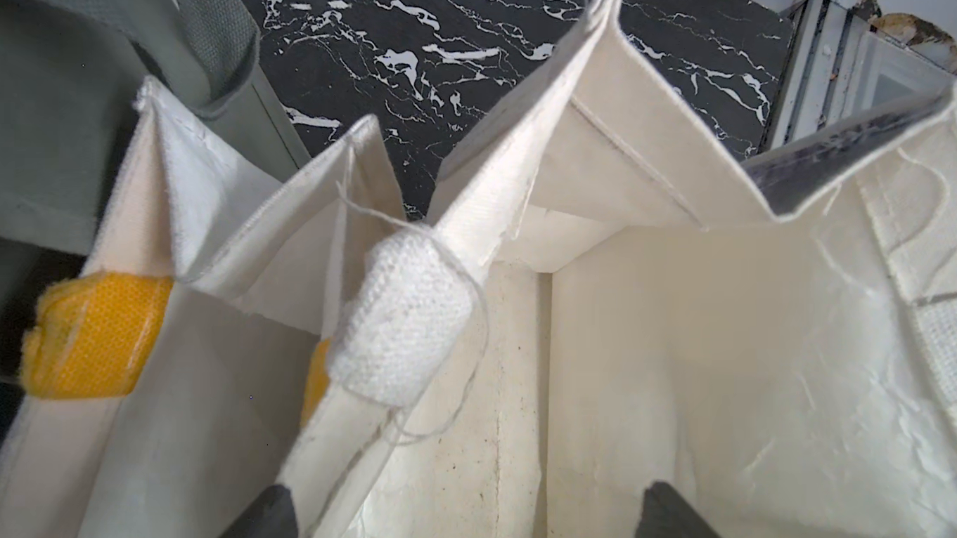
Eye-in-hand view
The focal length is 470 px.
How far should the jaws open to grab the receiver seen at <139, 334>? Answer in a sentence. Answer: No receiver in view, so I can't say.
